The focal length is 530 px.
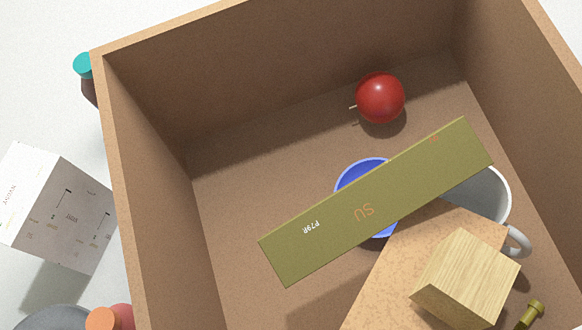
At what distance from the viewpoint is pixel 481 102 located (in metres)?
0.651

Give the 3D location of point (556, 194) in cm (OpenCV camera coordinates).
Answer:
(26.5, 2.9, 53.4)

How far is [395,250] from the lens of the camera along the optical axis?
46.5 centimetres

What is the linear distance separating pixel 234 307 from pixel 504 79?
1.284 ft

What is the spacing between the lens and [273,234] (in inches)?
18.49

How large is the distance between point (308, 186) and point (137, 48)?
262mm

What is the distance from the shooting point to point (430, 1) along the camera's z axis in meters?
0.603

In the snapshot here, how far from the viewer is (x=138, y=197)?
0.484m

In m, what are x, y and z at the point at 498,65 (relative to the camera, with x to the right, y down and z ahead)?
(0.218, -0.104, 0.558)

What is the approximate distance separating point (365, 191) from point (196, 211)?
27.4cm

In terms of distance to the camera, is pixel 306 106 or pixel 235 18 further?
pixel 306 106

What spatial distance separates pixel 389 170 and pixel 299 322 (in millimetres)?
235

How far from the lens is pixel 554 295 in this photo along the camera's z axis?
567 mm

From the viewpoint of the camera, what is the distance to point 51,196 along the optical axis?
567mm

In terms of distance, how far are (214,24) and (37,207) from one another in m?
0.261

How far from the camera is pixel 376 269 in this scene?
0.457 metres

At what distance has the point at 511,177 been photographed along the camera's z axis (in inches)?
24.47

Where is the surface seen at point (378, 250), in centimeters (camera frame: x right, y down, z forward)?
(10.1, 9.9, 61.9)

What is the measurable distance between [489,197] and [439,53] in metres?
0.219
